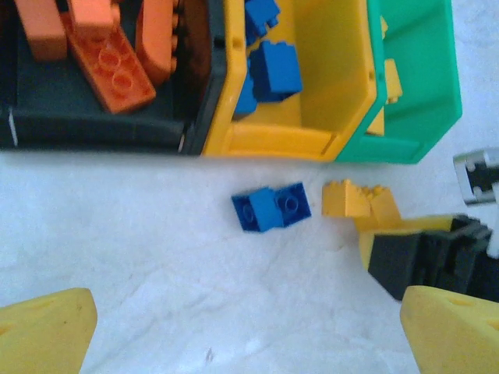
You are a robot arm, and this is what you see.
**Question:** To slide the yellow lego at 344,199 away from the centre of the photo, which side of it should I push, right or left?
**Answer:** left

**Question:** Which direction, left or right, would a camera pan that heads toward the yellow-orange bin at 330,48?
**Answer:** right

